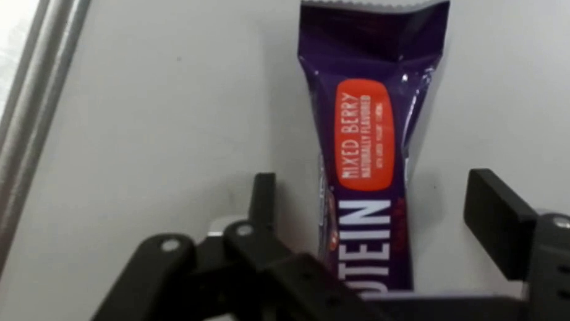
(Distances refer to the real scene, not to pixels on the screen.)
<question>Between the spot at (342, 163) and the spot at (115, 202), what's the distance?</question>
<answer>84 millimeters.</answer>
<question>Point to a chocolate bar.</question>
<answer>(365, 136)</answer>
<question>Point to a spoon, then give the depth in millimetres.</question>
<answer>Not found.</answer>
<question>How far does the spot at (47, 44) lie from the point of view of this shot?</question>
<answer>154 millimeters.</answer>
